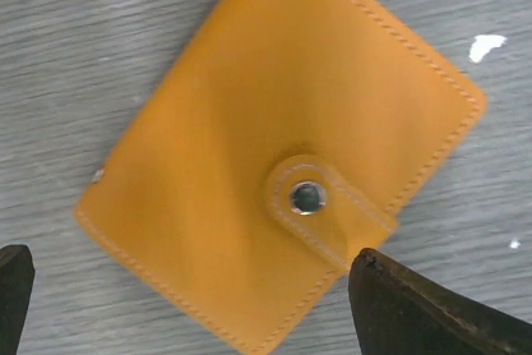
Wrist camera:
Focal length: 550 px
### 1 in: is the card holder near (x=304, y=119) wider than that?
yes

